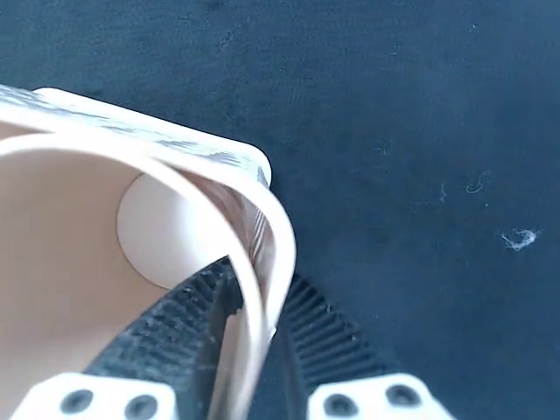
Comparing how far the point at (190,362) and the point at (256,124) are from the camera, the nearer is the point at (190,362).
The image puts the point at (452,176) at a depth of 0.24 m.
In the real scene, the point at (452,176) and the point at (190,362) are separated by 0.21 m, point to point.
